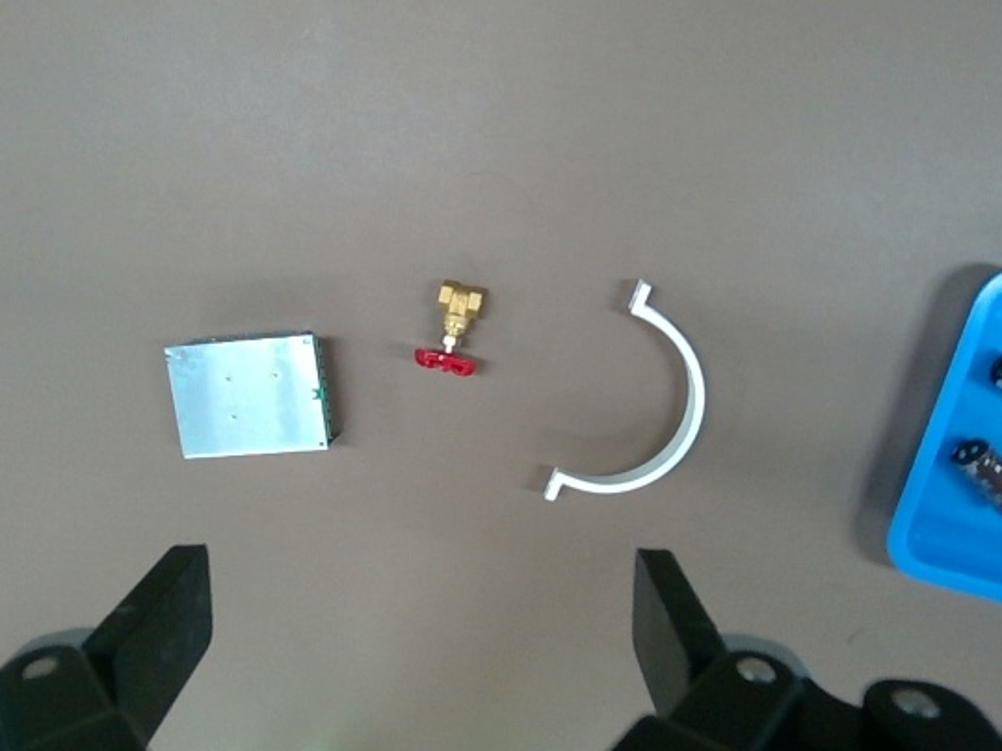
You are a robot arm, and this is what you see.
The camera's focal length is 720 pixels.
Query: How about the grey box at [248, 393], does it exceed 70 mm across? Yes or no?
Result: Yes
